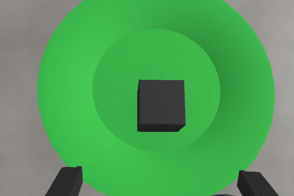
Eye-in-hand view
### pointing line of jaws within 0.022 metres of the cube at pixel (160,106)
Yes.

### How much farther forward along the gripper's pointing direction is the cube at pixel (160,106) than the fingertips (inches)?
Around 2.8 inches to go.

